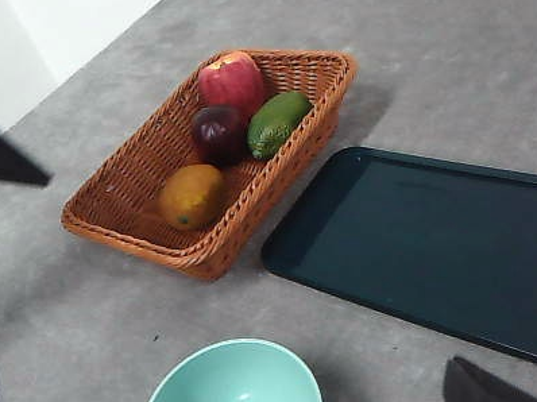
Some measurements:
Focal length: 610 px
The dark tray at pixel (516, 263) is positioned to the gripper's right.
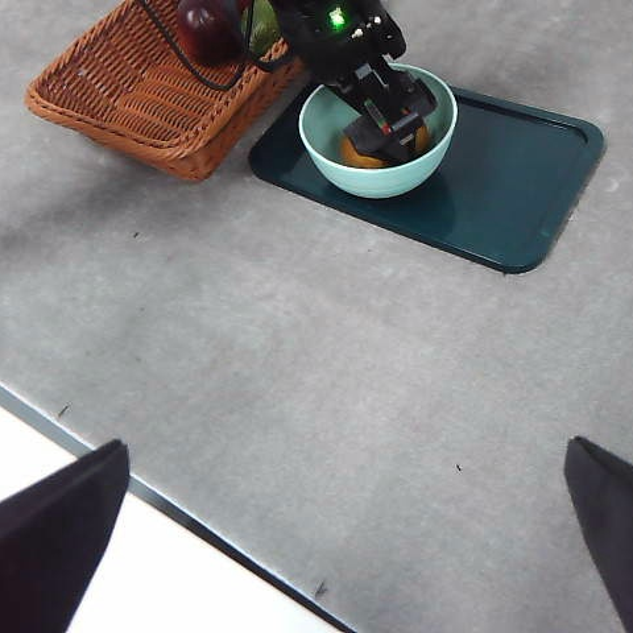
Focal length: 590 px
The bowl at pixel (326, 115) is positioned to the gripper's left.
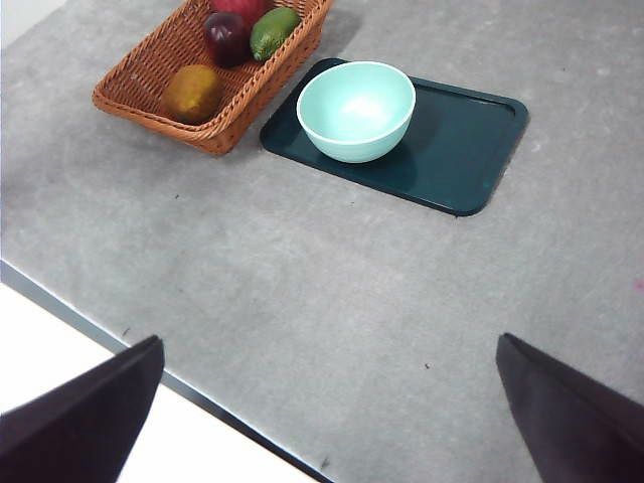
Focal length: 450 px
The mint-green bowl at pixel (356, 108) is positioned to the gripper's right.
